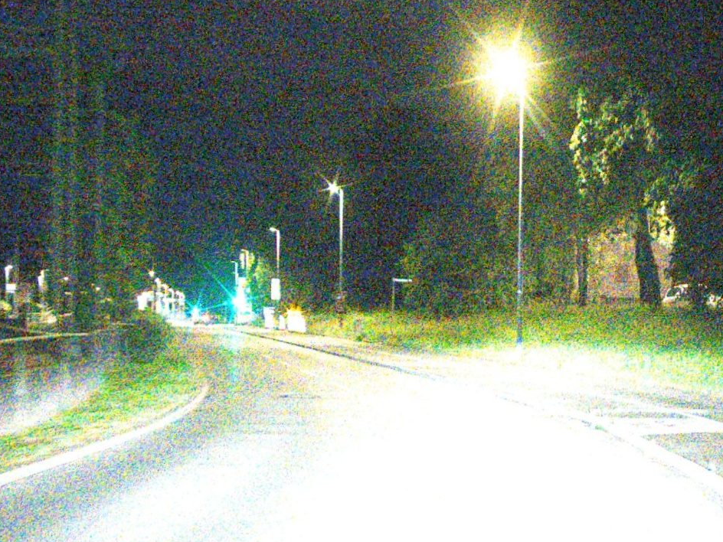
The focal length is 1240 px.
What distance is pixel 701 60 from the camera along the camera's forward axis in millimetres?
27359

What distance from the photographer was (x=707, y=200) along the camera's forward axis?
37.3m

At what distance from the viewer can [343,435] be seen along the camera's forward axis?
14.5 metres

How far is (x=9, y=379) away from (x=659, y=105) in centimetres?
1902

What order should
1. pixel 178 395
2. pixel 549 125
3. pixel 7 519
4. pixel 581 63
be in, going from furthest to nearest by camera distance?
1. pixel 549 125
2. pixel 581 63
3. pixel 178 395
4. pixel 7 519

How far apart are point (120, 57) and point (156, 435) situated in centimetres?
1199

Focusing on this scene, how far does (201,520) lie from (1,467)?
8.73ft

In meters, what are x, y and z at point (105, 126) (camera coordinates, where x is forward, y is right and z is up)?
(24.49, -4.82, 2.61)

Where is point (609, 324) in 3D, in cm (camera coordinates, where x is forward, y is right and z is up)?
(3554, 721, -148)

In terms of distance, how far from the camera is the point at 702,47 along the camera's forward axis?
26707mm

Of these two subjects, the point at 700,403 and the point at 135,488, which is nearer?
the point at 135,488

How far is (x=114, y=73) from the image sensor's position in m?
24.4

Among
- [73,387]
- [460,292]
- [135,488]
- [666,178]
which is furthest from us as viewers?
[460,292]

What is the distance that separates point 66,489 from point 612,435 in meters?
7.67

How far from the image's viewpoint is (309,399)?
20038 millimetres

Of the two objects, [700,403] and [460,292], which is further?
[460,292]

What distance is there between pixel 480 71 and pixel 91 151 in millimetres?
25066

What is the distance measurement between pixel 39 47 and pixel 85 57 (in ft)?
14.5

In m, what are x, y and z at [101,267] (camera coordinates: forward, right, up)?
(24.60, -4.95, 0.04)

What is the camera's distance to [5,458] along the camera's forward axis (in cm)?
1107

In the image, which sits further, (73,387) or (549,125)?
(549,125)

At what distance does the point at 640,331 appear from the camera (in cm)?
2975

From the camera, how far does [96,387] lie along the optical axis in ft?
61.0
